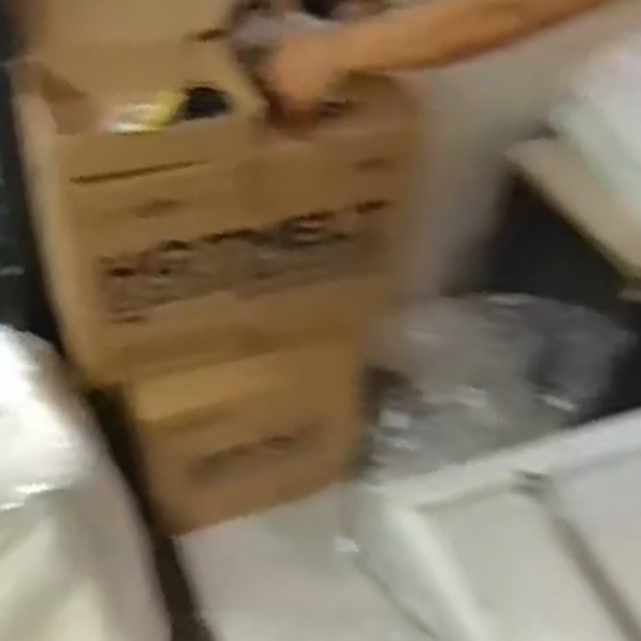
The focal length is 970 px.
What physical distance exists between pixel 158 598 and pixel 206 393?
0.334 meters

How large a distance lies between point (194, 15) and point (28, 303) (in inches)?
25.71

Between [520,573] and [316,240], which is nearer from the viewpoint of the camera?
[520,573]

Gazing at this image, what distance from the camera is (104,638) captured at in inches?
54.80

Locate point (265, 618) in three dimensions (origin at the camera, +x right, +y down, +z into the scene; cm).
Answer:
(-9.5, 50.0, 163.8)

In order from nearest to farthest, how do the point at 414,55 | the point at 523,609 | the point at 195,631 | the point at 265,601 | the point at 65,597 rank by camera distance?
the point at 523,609, the point at 414,55, the point at 65,597, the point at 195,631, the point at 265,601

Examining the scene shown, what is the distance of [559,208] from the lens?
1803 mm

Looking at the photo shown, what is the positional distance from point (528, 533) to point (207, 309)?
35.44 inches

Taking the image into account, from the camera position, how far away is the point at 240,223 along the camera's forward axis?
1390 millimetres

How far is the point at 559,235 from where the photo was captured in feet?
5.947

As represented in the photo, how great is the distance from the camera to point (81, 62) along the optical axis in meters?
1.440

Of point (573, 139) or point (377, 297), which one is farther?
point (573, 139)

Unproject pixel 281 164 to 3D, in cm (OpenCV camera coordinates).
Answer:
(-5.6, -21.9, 136.0)

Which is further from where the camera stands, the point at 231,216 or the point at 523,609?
the point at 231,216

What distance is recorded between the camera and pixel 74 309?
1.494m

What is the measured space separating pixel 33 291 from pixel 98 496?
1.815 ft

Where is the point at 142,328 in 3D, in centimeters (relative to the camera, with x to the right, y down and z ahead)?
(-27.8, 1.3, 149.1)

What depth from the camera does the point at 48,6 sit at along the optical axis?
1356mm

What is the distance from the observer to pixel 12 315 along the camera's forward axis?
1774 millimetres

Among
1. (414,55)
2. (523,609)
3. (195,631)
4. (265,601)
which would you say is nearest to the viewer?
(523,609)

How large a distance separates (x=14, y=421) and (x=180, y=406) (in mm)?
342

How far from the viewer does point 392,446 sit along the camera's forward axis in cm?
167.9

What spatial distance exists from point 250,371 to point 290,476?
0.763ft
